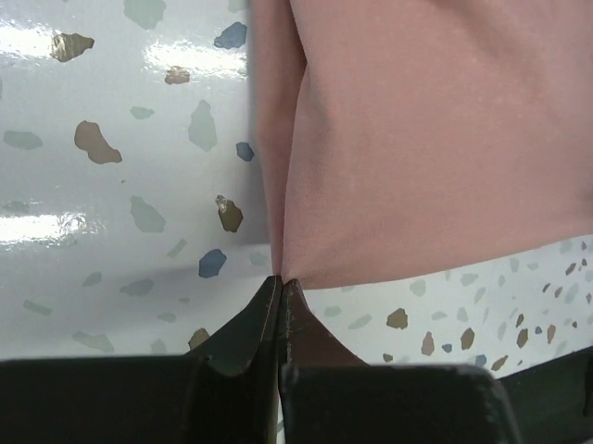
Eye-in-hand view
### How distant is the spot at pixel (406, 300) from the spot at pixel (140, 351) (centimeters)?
About 16.1 centimeters.

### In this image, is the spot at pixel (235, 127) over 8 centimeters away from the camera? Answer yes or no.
Yes.

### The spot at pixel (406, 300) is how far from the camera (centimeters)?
About 23.8 centimeters.

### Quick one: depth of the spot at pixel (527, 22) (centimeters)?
About 19.9 centimeters.

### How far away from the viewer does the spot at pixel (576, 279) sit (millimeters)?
About 322 millimeters.

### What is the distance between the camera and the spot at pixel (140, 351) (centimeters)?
About 17.3 centimeters.

